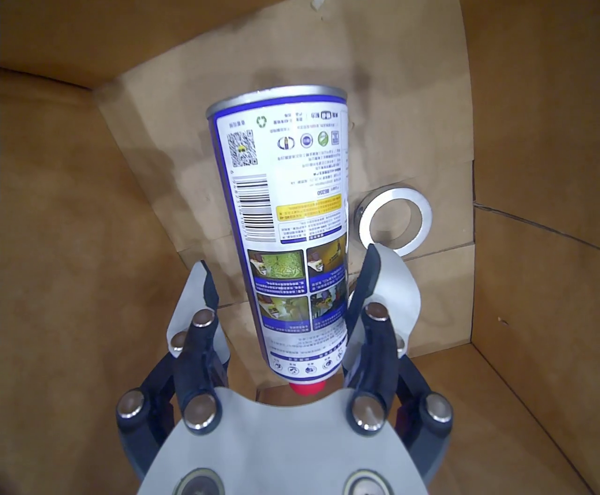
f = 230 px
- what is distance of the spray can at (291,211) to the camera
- 9 cm.
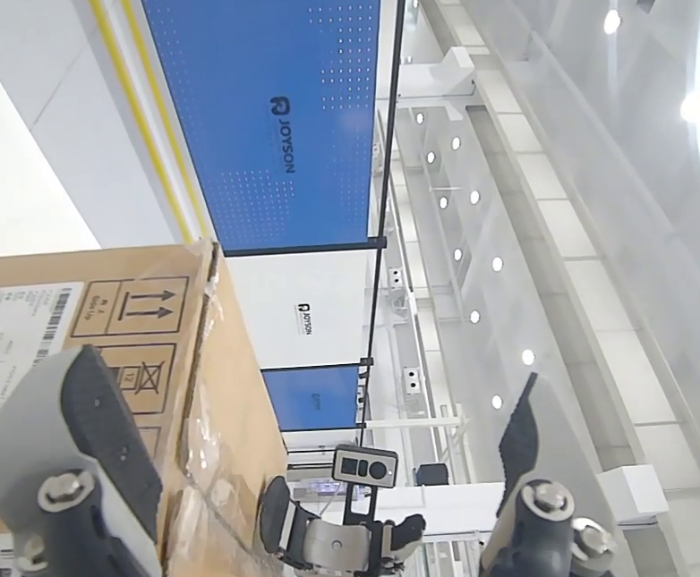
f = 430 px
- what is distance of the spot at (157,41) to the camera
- 184 cm.
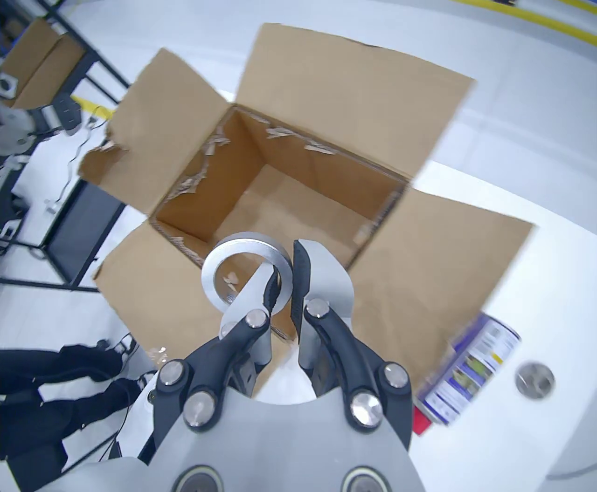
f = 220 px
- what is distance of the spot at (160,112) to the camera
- 34 cm.
